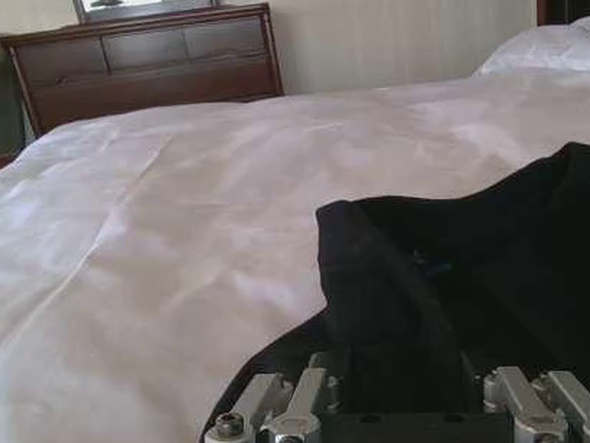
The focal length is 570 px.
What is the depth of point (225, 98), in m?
2.647
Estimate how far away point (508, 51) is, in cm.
141.4
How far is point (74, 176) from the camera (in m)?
0.713
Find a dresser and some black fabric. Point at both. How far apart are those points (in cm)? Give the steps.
Dresser: pixel (212, 54), depth ≈ 257.7 cm
Black fabric: pixel (551, 269), depth ≈ 24.3 cm
Difference across the image ≈ 115.0 cm
Depth difference = 257.7 − 24.3 = 233.4 cm
Distance = √(difference across the image² + depth difference²) = √(115.0² + 233.4²) = 260.2 cm
